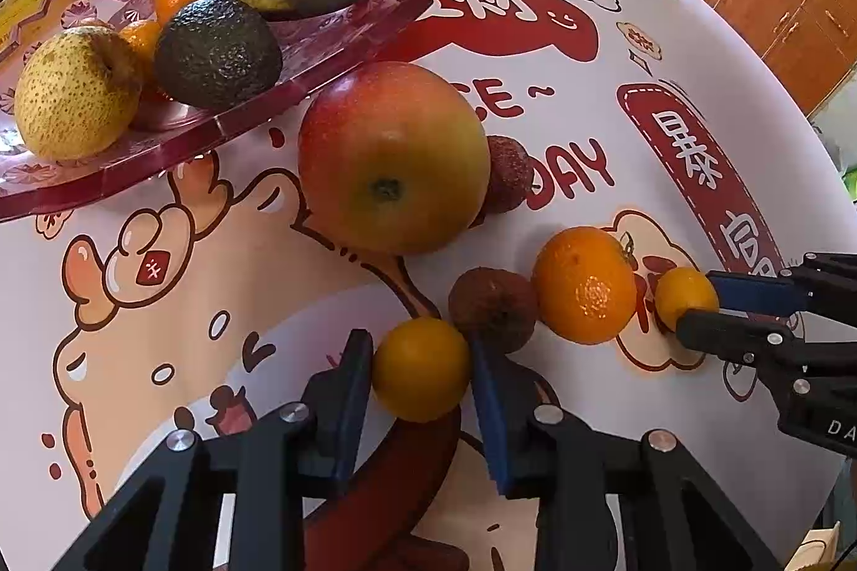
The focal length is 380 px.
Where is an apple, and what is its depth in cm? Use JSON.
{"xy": [394, 150], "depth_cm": 11.2}
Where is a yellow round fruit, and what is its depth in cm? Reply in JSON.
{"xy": [422, 367], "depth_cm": 10.9}
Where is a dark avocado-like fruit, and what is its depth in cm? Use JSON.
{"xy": [217, 55], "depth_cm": 12.7}
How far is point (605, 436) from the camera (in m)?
0.073
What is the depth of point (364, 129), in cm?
11.0
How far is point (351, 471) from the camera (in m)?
0.075
